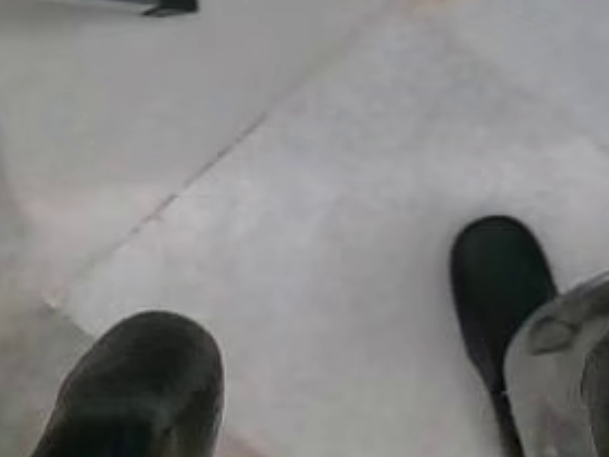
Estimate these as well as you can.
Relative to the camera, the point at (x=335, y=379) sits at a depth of sixty-one centimetres.
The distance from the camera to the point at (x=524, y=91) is sixty centimetres.
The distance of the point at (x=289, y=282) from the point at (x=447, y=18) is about twenty-one centimetres.
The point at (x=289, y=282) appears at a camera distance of sixty-one centimetres.
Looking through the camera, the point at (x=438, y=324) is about sixty-one centimetres away.
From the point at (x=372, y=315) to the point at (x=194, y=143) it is seventeen centimetres.
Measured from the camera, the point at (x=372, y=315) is sixty-one centimetres away.
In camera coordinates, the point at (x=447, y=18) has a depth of sixty centimetres.
